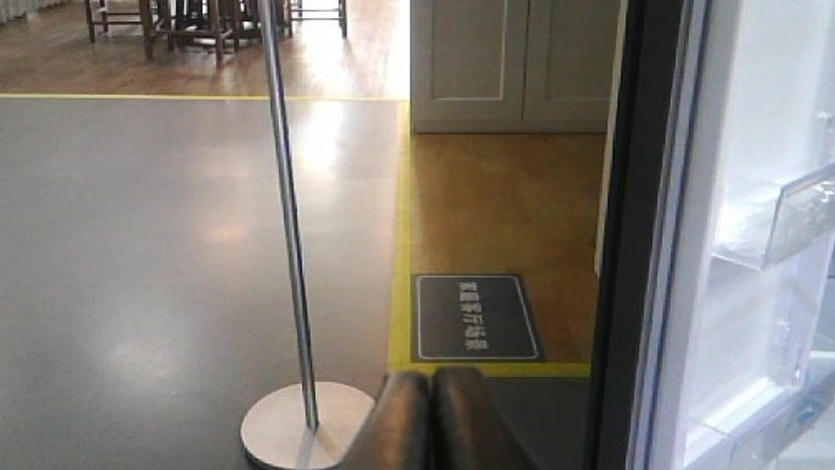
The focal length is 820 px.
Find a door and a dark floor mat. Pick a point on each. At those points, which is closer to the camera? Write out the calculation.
Door: at (779, 105), depth ≈ 86.4 cm
Dark floor mat: at (478, 316), depth ≈ 202.8 cm
Compare the depths: 86.4 < 202.8
Closer: door
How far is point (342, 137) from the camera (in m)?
3.30
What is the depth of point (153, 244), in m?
2.40
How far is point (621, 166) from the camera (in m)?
0.82
